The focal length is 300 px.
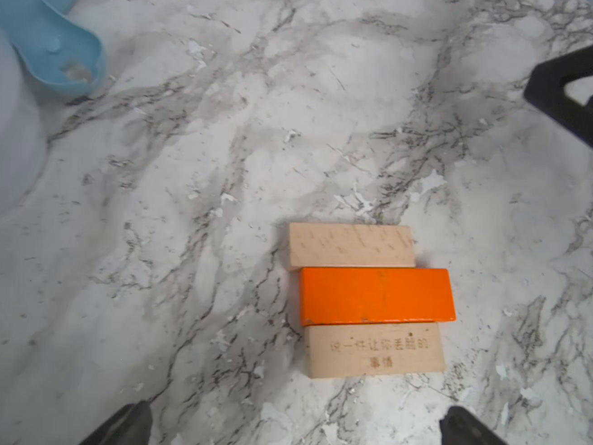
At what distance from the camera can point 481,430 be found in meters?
0.078

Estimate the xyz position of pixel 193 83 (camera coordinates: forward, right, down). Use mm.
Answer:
(213, -70, -88)

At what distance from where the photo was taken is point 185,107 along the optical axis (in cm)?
20.6

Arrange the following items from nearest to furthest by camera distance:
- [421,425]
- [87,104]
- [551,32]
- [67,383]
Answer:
[67,383], [421,425], [87,104], [551,32]

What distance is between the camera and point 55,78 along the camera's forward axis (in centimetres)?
16.4

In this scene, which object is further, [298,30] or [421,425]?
[298,30]

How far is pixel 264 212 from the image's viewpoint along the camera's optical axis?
192 mm

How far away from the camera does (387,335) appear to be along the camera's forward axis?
0.165m

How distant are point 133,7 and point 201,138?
111 mm

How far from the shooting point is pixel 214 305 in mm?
167

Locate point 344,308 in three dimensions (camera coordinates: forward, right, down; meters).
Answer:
(0.166, 0.027, 0.045)

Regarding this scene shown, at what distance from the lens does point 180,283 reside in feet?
0.550

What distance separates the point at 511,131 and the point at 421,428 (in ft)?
0.728

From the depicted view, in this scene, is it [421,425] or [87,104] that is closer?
[421,425]

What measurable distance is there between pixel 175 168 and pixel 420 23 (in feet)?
0.779

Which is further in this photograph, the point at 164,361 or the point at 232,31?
the point at 232,31

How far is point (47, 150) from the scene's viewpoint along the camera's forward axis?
0.591ft

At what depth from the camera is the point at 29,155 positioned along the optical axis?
6.31 inches

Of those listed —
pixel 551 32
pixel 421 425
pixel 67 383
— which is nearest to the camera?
pixel 67 383

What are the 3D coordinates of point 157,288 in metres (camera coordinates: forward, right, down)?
(0.165, -0.077, 0.034)

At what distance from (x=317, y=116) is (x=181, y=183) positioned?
0.344 ft

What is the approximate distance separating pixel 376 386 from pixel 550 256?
6.22 inches

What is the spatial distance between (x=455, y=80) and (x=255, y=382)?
0.263 m
